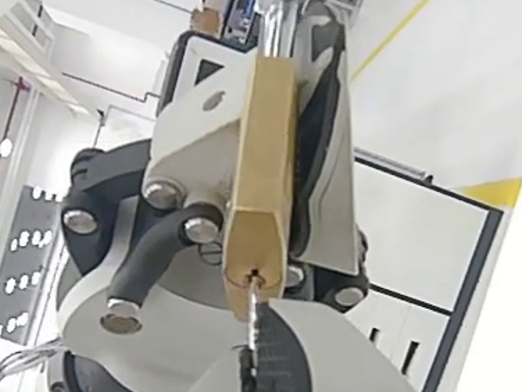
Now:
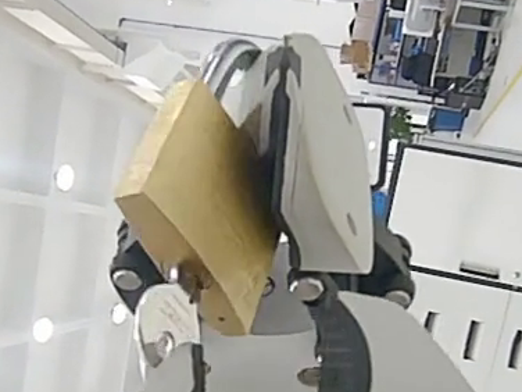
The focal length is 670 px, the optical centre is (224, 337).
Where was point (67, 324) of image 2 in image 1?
out of view
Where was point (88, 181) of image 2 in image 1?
out of view
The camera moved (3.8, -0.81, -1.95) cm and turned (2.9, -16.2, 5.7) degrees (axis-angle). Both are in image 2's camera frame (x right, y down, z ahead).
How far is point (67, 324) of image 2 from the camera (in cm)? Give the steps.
In image 1: out of view, so can't triangulate
Estimated depth ≈ 698.7 cm
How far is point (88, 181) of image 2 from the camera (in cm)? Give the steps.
In image 1: out of view, so can't triangulate
Estimated depth ≈ 665.2 cm
